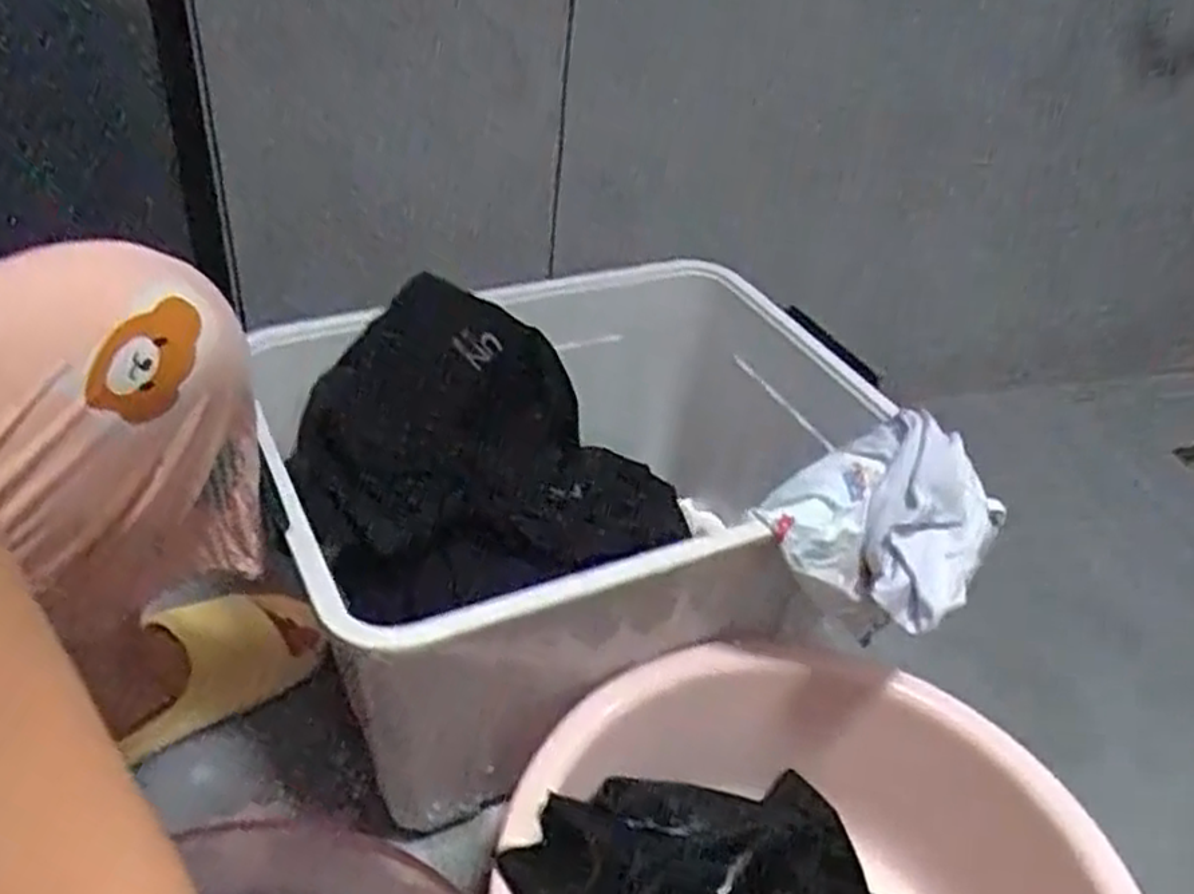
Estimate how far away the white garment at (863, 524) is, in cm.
62.4
